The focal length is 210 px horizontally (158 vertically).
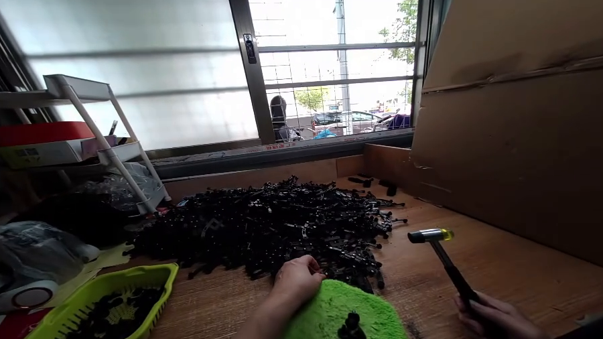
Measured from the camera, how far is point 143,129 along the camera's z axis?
81.3 centimetres

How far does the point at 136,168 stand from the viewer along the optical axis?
2.113ft

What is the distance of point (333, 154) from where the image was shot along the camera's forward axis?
39.50 inches

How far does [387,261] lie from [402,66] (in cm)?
804.5

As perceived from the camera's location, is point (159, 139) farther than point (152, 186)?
Yes

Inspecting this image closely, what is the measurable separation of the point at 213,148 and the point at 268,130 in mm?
244

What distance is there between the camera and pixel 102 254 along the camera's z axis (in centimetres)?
51.8

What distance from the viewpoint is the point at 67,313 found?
0.313 m

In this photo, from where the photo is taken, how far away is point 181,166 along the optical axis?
800 millimetres

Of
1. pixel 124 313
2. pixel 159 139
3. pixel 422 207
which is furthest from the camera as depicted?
pixel 159 139

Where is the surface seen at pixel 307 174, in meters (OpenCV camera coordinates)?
(0.024, 0.033, 1.007)

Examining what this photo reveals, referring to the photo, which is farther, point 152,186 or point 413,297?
point 152,186

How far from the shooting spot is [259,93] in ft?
2.728

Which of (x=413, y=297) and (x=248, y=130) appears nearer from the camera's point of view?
(x=413, y=297)

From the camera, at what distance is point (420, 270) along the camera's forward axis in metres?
0.402

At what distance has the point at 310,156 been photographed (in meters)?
0.965

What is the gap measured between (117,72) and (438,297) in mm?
1166

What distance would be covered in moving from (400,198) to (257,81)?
0.772m

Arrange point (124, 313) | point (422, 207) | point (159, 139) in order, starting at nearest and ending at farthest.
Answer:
point (124, 313) < point (422, 207) < point (159, 139)

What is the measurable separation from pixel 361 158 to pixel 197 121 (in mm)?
772

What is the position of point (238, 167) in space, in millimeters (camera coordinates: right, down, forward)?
(-261, -11, 848)

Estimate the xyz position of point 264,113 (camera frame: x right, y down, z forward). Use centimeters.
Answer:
(-15.2, -30.3, 86.2)

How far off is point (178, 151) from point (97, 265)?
533mm
